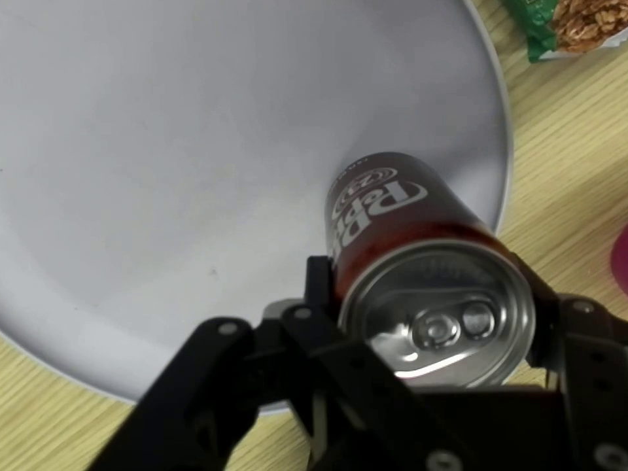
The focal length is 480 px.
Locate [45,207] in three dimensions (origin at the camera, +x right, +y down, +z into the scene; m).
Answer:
(-0.126, -0.013, 0.227)

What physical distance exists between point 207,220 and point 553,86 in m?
0.170

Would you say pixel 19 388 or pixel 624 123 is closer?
pixel 624 123

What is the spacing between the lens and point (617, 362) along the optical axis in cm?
9.0

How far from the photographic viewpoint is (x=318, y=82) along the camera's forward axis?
0.666 feet

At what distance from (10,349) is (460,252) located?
10.19 inches

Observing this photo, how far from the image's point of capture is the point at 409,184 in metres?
0.176

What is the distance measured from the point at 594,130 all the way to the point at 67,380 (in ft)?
1.023

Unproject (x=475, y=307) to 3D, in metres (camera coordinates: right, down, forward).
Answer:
(0.045, 0.020, 0.134)

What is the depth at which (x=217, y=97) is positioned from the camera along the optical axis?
205mm

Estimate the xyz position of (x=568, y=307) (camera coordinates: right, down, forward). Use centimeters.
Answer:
(6.6, 1.9, 12.3)

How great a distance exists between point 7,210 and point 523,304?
0.226m

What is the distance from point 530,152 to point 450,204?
3.60 inches

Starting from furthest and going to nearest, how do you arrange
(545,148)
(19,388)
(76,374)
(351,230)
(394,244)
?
1. (19,388)
2. (76,374)
3. (545,148)
4. (351,230)
5. (394,244)

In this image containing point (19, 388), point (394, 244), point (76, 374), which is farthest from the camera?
point (19, 388)

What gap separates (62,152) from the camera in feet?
0.705

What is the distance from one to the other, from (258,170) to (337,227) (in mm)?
63

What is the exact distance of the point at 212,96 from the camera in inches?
8.07

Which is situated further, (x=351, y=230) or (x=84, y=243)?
(x=84, y=243)

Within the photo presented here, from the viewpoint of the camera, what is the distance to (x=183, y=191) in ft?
0.738

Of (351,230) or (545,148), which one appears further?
(545,148)

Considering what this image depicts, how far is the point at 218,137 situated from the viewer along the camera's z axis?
0.213 metres

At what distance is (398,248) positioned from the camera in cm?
13.3
